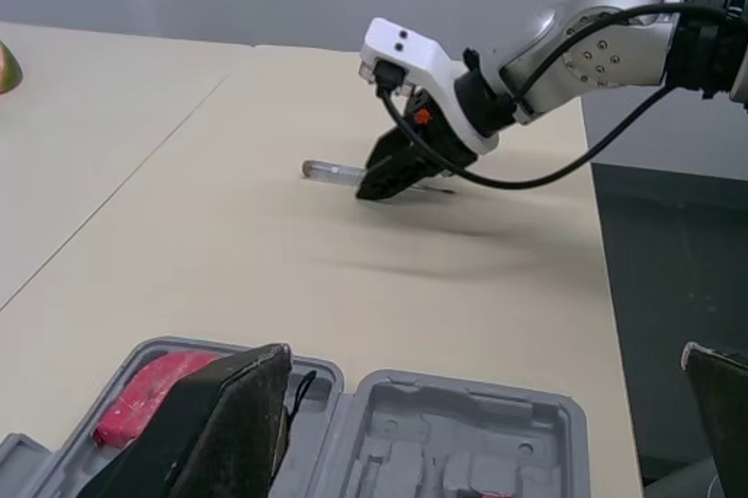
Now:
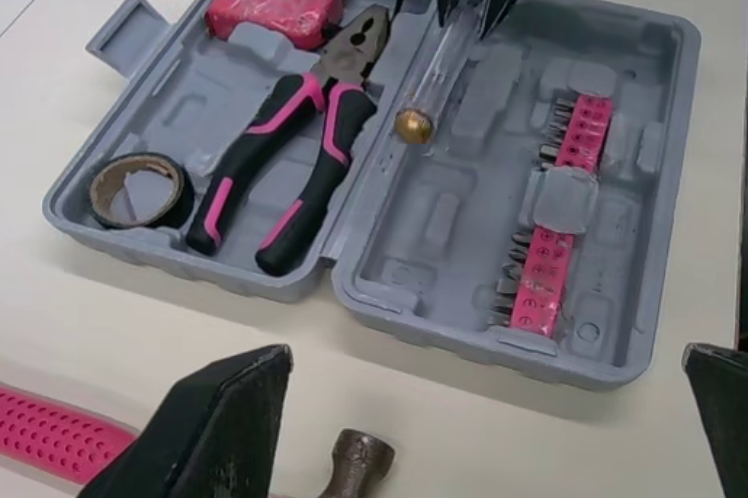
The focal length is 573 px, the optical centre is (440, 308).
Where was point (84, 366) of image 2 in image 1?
out of view
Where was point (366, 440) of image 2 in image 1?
out of view
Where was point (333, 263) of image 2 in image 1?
out of view
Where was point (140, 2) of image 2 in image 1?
[20, 439]
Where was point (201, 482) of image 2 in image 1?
on the gripper
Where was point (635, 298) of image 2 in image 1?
out of view
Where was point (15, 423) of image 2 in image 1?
out of view
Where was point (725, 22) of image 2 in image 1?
[603, 379]
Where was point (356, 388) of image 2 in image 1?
out of view
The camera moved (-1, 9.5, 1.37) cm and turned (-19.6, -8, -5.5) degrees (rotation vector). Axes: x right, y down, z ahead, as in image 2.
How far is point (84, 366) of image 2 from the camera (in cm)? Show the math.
Match in image 1: out of view, so can't triangulate
Estimated depth ≈ 21.9 cm
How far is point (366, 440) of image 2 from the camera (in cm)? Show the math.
Match in image 1: out of view, so can't triangulate
Estimated depth ≈ 19.6 cm
